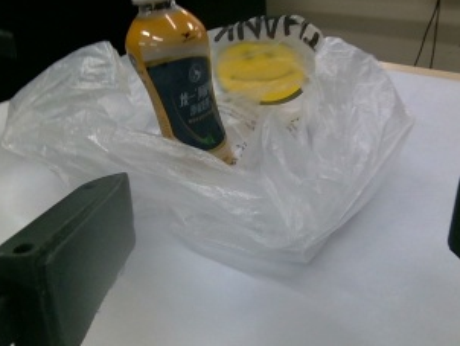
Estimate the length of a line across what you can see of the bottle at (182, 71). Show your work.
Actual span ≈ 5.0 cm
Opposite edges: (141, 80), (210, 65)
Span in pixels = √((210 - 141)² + (80 - 65)²) = 71 px
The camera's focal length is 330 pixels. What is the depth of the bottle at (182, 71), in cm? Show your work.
Depth = focal length · actual span / span in pixels = 330 · 5.0 / 71 = 23.2 cm
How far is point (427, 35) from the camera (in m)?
1.390
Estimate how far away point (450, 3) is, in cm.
128.3
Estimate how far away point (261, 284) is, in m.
0.203
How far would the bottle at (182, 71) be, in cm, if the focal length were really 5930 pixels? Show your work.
Depth = focal length · actual span / span in pixels = 5930 · 5.0 / 71 = 417.6 cm
